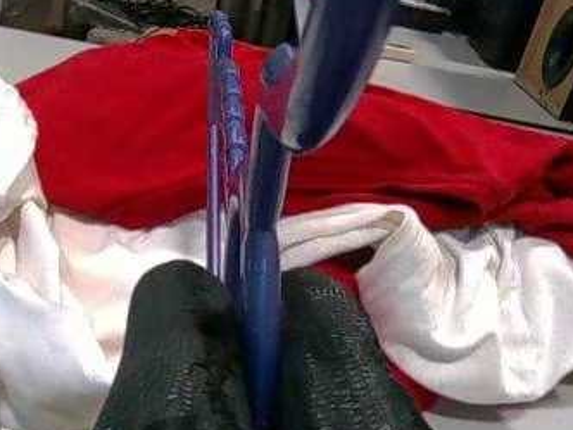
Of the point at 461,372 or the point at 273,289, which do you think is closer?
the point at 273,289

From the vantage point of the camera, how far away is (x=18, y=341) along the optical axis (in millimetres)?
253

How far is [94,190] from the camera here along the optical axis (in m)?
0.35

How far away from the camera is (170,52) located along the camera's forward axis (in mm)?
420

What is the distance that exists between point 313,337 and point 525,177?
332 mm

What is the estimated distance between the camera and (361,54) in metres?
0.06

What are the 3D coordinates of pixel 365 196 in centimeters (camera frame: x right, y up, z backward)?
(3.9, 0.9, -37.9)

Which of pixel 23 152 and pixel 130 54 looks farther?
pixel 130 54

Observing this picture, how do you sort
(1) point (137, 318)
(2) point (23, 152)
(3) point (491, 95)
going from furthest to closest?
(3) point (491, 95) > (2) point (23, 152) > (1) point (137, 318)

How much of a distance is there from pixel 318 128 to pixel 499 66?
126.8cm

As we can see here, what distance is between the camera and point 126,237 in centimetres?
35.6

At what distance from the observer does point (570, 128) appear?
0.97 metres

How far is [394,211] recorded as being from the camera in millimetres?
352

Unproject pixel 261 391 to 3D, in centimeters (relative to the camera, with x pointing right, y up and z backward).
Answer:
(-0.3, -1.9, -7.4)

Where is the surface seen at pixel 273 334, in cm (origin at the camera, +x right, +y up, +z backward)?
(-0.2, -1.3, -7.8)

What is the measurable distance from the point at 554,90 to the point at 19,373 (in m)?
0.92

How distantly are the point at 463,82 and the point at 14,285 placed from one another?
37.11 inches

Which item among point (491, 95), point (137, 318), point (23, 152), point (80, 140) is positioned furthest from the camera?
point (491, 95)

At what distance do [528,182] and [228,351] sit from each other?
345 mm

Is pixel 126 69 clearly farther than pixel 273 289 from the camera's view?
Yes

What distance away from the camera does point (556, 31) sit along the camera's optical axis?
3.518 ft

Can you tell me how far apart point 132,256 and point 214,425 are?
29.8cm

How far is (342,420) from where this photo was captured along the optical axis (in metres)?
0.06
